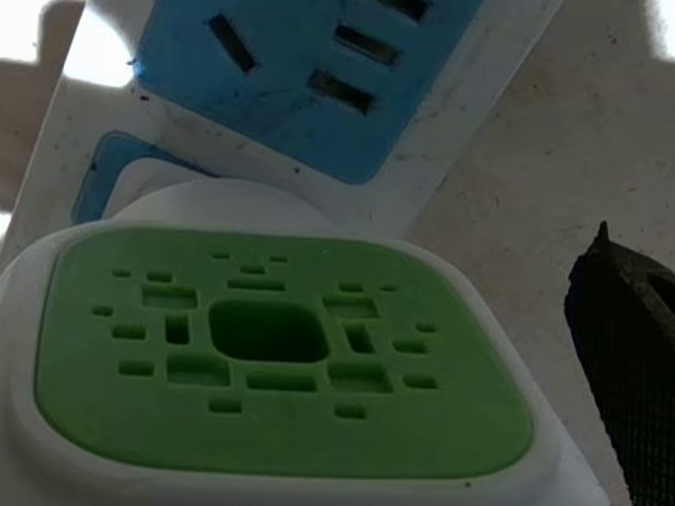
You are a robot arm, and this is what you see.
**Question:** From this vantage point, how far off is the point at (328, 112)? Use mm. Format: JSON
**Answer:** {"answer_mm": 133}

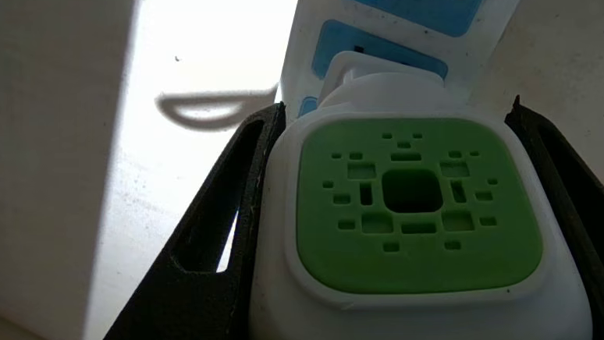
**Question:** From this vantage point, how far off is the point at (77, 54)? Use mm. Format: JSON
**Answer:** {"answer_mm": 214}

